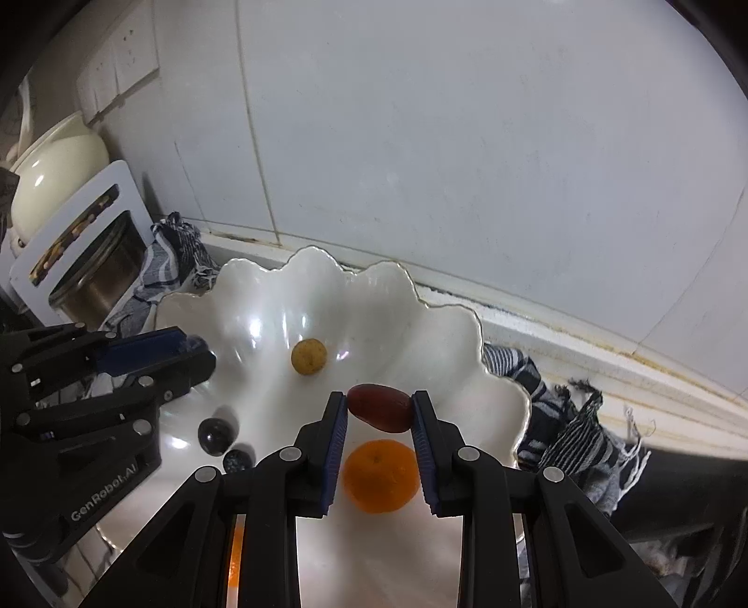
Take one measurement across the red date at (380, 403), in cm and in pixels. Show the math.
Actual span ≈ 1.8 cm
Edge pixels: (373, 427), (387, 386)
Apparent span = √((387 − 373)² + (427 − 386)²) = 43 px
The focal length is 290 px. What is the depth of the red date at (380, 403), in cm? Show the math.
Depth = focal length × actual span ÷ apparent span = 290 × 1.8 ÷ 43 = 12.1 cm
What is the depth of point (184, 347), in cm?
12.8
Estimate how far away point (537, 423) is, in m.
0.179
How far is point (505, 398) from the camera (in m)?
0.151
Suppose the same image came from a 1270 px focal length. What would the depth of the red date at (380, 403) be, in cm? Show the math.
Depth = focal length × actual span ÷ apparent span = 1270 × 1.8 ÷ 43 = 53.2 cm
